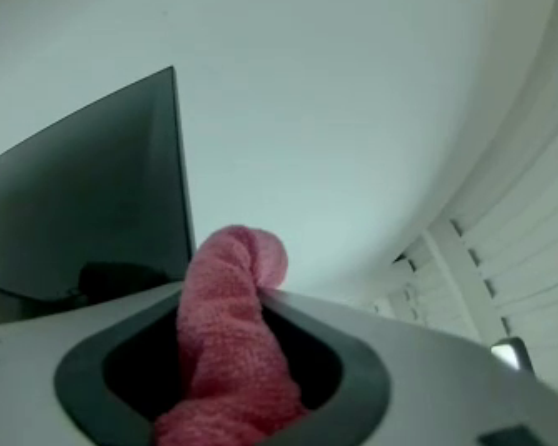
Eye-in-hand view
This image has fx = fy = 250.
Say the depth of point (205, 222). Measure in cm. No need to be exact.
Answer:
81
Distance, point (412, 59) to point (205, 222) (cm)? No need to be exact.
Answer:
74
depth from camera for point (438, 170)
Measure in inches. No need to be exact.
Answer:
41
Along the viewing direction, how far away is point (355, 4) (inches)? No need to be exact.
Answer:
13
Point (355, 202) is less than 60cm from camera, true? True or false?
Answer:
false
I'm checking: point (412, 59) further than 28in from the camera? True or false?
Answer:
false
